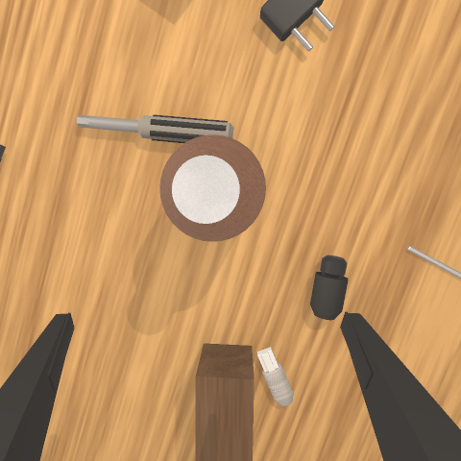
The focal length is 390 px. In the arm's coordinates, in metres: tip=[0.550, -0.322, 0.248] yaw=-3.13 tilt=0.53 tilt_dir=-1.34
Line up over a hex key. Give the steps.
Hex key: at (454, 273)
Where the gripper would land: (227, 239)
Error right in the image ≈ 0.165 m
Error up in the image ≈ -0.021 m
Image right, in the arm's axes = (cos(yaw), sin(yaw)) = (cos(-3.13), sin(-3.13)) = (-1.000, -0.012)
Image up, in the arm's axes = (-sin(yaw), cos(yaw)) = (0.012, -1.000)
Move = error right * image right + error up * image up = 0.165 * (-1.000, -0.012) + (-0.021) * (0.012, -1.000) = (-0.165, 0.019) m
Goal = tip + move = (0.550, -0.322) + (-0.165, 0.019) = (0.385, -0.303) m
Distance to move = sqrt((-0.165)^2 + 0.019^2) = 0.166 m
Lined up already (within 0.02 m)? 0.166 >= 0.02, so no
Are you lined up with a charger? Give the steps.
Charger: at (292, 17)
Where the gripper would land: (227, 239)
Error right in the image ≈ 0.042 m
Error up in the image ≈ 0.155 m
Image right, in the arm's axes = (cos(yaw), sin(yaw)) = (cos(-3.13), sin(-3.13)) = (-1.000, -0.012)
Image up, in the arm's axes = (-sin(yaw), cos(yaw)) = (0.012, -1.000)
Move = error right * image right + error up * image up = 0.042 * (-1.000, -0.012) + 0.155 * (0.012, -1.000) = (-0.040, -0.156) m
Goal = tip + move = (0.550, -0.322) + (-0.040, -0.156) = (0.510, -0.478) m
Distance to move = sqrt((-0.040)^2 + (-0.156)^2) = 0.161 m
Lined up (within 0.02 m)? 0.161 >= 0.02, so no
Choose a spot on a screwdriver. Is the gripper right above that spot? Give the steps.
Screwdriver: at (160, 127)
Where the gripper would land: (227, 239)
Error right in the image ≈ -0.049 m
Error up in the image ≈ 0.084 m
Image right, in the arm's axes = (cos(yaw), sin(yaw)) = (cos(-3.13), sin(-3.13)) = (-1.000, -0.012)
Image up, in the arm's axes = (-sin(yaw), cos(yaw)) = (0.012, -1.000)
Move = error right * image right + error up * image up = -0.049 * (-1.000, -0.012) + 0.084 * (0.012, -1.000) = (0.050, -0.083) m
Goal = tip + move = (0.550, -0.322) + (0.050, -0.083) = (0.600, -0.405) m
Distance to move = sqrt(0.050^2 + (-0.083)^2) = 0.097 m
Lined up (within 0.02 m)? 0.097 >= 0.02, so no
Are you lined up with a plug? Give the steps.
Plug: at (329, 288)
Where the gripper would land: (227, 239)
Error right in the image ≈ 0.073 m
Error up in the image ≈ -0.031 m
Image right, in the arm's axes = (cos(yaw), sin(yaw)) = (cos(-3.13), sin(-3.13)) = (-1.000, -0.012)
Image up, in the arm's axes = (-sin(yaw), cos(yaw)) = (0.012, -1.000)
Move = error right * image right + error up * image up = 0.073 * (-1.000, -0.012) + (-0.031) * (0.012, -1.000) = (-0.073, 0.030) m
Goal = tip + move = (0.550, -0.322) + (-0.073, 0.030) = (0.477, -0.292) m
Distance to move = sqrt((-0.073)^2 + 0.030^2) = 0.079 m
Lined up (within 0.02 m)? 0.079 >= 0.02, so no
